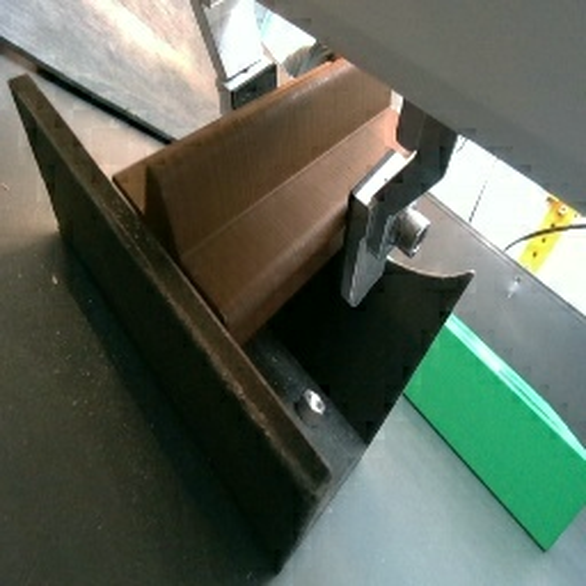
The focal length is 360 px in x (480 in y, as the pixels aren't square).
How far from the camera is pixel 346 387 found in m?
0.15

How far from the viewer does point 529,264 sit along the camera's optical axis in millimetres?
550

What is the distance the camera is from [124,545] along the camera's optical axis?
0.235 feet

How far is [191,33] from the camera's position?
408mm

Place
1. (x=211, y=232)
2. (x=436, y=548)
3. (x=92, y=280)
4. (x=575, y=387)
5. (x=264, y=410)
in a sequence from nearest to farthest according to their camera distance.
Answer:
(x=264, y=410) → (x=211, y=232) → (x=92, y=280) → (x=436, y=548) → (x=575, y=387)

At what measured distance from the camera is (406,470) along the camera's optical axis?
0.18 meters

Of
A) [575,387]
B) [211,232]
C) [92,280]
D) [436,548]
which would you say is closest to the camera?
[211,232]

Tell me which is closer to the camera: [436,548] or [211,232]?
[211,232]

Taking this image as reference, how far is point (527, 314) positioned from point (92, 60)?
0.56 metres

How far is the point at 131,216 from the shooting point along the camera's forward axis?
8.5 cm

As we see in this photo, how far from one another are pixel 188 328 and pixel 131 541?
35mm

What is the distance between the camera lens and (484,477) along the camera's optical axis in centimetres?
23.7

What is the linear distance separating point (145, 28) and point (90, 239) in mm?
312

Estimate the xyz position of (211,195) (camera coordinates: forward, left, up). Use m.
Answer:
(0.087, 0.018, 0.018)

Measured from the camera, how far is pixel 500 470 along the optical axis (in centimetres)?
23.3

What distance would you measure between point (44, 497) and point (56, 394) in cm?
2.2

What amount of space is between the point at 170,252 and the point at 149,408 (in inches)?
1.40

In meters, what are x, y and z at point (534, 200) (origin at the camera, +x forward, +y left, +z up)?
(0.550, -0.386, 0.108)

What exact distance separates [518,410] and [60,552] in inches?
10.01

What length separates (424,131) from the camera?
8.7cm

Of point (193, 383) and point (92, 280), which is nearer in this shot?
point (193, 383)

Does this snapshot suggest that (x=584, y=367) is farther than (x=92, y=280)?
Yes

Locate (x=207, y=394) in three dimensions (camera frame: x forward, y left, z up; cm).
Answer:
(8.0, 1.8, -1.7)
